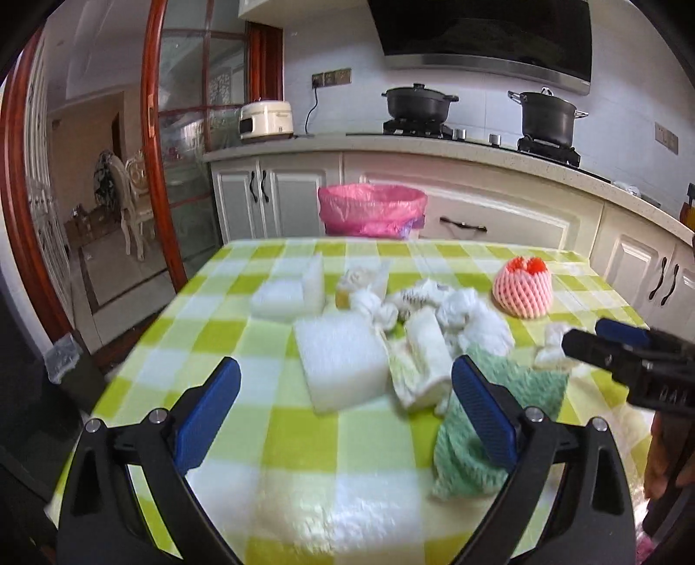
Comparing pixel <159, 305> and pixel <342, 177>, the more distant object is pixel <159, 305>.
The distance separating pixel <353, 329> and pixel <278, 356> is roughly 91 millimetres.
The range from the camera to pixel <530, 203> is 514 millimetres.
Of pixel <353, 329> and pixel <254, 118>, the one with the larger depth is pixel <254, 118>.
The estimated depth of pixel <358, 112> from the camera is 1164 millimetres.
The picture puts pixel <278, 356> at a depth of 256 millimetres.
